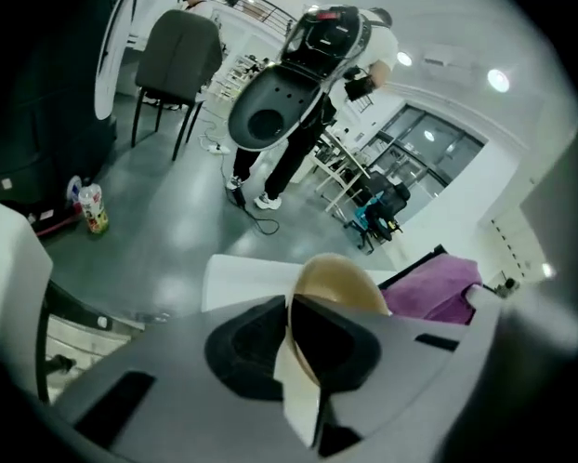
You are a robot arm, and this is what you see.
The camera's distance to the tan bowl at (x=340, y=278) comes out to one hundred thirty-four millimetres.
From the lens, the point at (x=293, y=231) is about one thousand ninety-seven millimetres away.
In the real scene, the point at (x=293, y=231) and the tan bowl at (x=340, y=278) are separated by nine hundred sixty-four millimetres, point to point.
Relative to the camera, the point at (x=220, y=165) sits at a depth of nine hundred sixty-seven millimetres.
